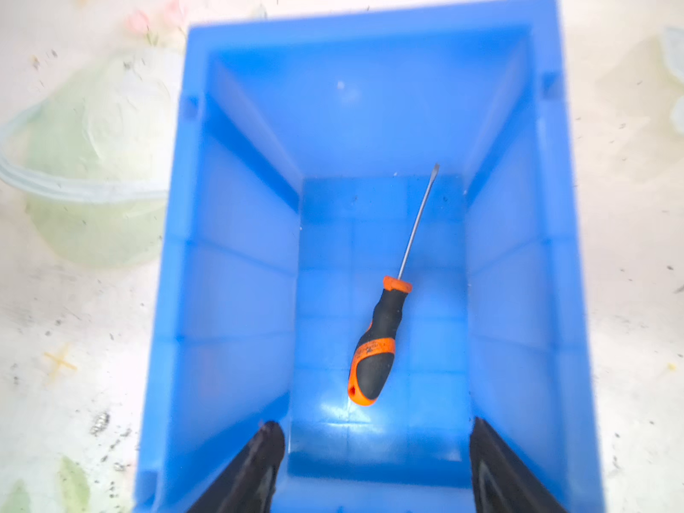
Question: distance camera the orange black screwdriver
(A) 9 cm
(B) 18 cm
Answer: (B)

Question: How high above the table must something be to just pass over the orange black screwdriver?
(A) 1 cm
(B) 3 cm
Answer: (B)

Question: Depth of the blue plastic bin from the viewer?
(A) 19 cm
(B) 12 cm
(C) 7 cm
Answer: (A)

